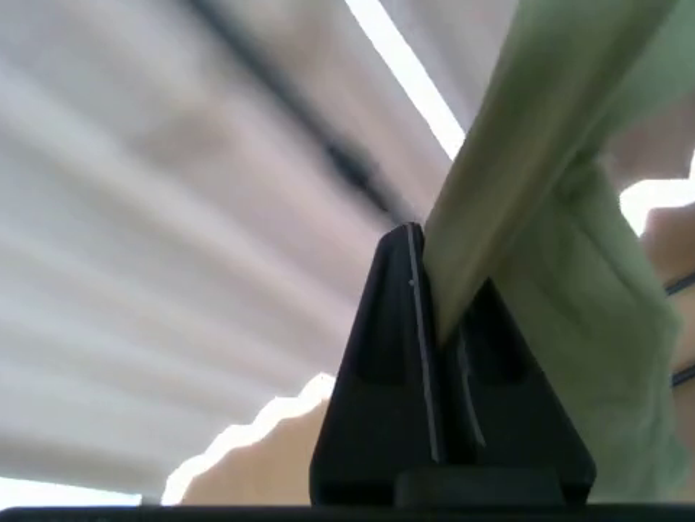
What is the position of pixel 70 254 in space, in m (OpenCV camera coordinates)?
(-0.451, -0.011, 0.800)

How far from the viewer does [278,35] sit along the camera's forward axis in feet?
1.978

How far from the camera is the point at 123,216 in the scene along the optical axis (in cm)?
76.8

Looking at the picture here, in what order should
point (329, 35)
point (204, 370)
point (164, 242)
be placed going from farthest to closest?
point (204, 370) > point (164, 242) > point (329, 35)

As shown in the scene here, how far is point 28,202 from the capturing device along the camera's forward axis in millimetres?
719

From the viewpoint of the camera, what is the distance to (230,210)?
0.808 m

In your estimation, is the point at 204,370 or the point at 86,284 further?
the point at 204,370

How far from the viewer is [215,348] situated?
1.077 metres

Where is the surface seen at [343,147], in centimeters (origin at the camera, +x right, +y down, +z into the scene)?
(-0.5, -18.1, 74.9)

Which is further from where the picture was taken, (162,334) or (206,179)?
(162,334)

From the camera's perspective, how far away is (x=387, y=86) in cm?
69.8

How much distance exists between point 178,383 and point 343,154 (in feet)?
2.335

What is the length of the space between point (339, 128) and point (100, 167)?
0.349m

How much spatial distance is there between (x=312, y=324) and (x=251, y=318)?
0.139m

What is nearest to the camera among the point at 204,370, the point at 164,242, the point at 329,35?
the point at 329,35

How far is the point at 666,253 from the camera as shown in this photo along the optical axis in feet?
3.131

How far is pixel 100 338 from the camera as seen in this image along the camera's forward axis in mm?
965

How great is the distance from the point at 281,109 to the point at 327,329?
0.575 metres

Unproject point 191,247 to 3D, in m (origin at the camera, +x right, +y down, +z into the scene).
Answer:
(-0.270, -0.025, 0.844)

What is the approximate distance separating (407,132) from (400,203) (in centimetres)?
14.2

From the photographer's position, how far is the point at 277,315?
1.031m

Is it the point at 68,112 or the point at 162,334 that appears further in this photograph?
the point at 162,334

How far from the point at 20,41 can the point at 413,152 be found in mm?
540
